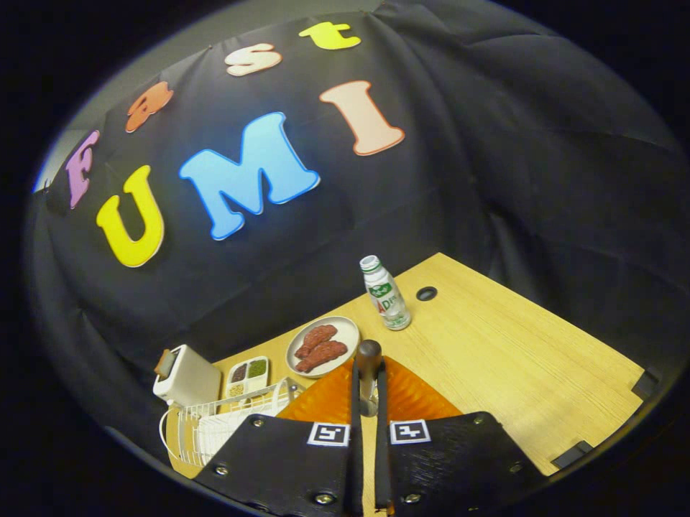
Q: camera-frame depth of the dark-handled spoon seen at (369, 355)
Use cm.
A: 11.0
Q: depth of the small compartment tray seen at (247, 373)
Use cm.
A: 51.8
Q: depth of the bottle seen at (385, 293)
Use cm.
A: 43.8
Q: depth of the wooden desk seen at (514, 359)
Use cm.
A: 26.4
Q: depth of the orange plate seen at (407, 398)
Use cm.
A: 8.6
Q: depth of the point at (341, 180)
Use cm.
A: 58.5
